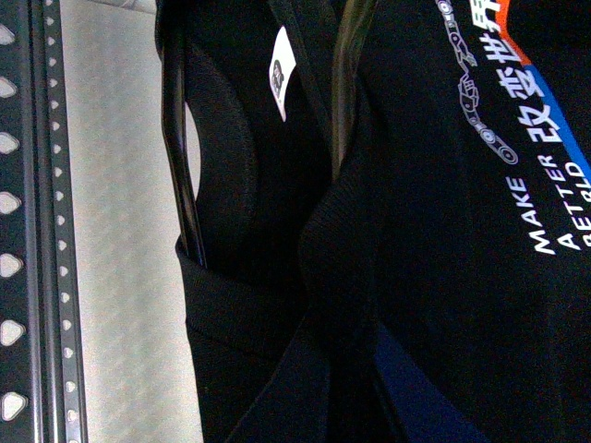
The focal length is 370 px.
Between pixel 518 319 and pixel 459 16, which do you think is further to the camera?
pixel 459 16

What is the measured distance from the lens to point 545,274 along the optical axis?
0.201m

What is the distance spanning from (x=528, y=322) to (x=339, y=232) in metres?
0.169

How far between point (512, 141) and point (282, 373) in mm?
251

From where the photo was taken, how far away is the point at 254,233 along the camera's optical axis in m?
0.137

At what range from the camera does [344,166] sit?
0.069 metres

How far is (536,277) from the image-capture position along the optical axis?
20.0 centimetres

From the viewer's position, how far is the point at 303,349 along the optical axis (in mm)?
69

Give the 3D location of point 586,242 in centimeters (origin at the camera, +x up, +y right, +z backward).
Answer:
(-0.9, 17.2, -21.5)

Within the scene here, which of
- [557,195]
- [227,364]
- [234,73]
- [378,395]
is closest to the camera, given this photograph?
[378,395]

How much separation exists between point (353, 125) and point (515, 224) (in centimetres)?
19.2

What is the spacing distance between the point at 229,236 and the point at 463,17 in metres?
0.250

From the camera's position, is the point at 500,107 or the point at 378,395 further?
the point at 500,107

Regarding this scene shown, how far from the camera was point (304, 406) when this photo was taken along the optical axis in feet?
0.198

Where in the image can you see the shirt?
(443, 278)

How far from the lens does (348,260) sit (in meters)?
0.069

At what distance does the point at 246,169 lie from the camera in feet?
0.467

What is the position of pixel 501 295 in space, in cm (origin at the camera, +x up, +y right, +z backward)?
(-3.6, 10.9, -19.3)

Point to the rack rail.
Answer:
[18, 232]
